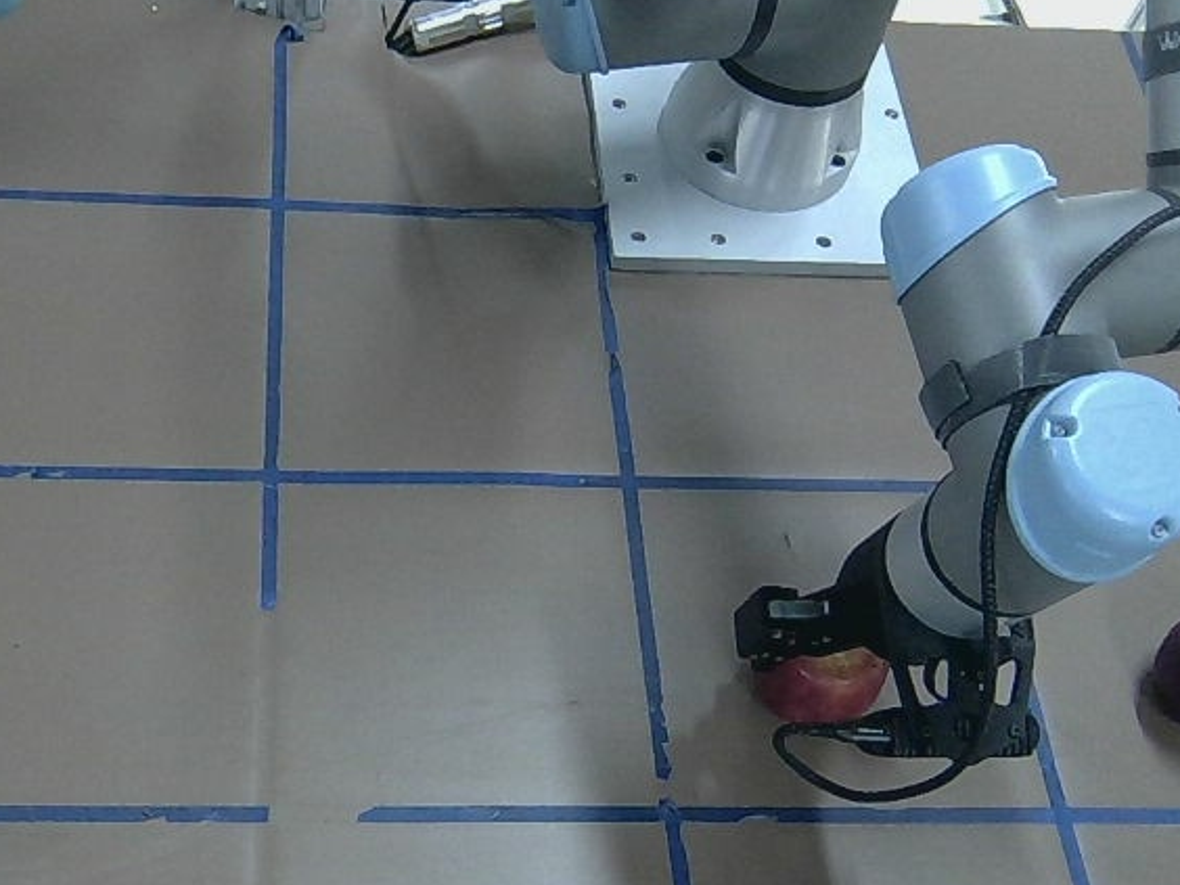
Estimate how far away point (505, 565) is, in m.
0.94
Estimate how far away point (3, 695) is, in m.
0.88
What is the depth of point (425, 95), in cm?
114.8
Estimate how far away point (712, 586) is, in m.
0.94
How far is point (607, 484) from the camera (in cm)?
98.5
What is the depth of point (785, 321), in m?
1.05
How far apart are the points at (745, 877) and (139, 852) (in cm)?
35.2
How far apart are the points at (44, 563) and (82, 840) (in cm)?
19.4
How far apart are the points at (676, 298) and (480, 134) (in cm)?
20.9
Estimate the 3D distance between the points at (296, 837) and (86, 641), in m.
0.18
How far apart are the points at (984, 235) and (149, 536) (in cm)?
53.2
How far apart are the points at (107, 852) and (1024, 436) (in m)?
0.53
